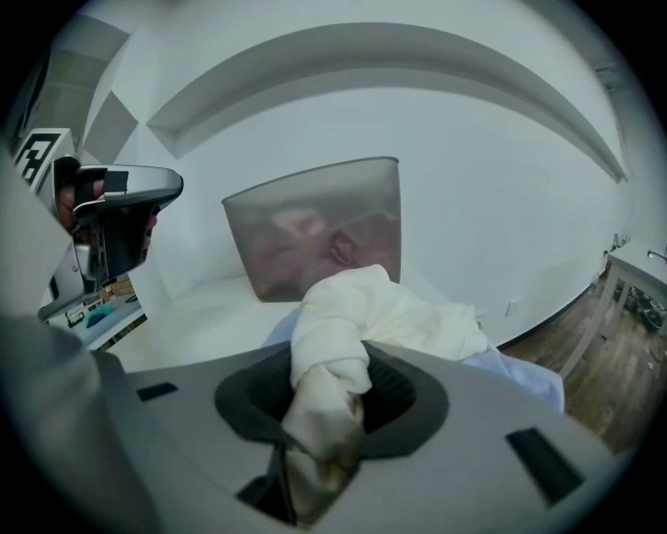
- What's the camera depth reading for the cream garment at <343, 335>? Roughly is fine. Say it as you would aloud.
- Nine centimetres.
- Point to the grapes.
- Grapes not visible.
- What's the distance from my viewpoint to the spot at pixel <297, 130>? Roughly is fine. Say it as you would aloud.
- Forty centimetres.
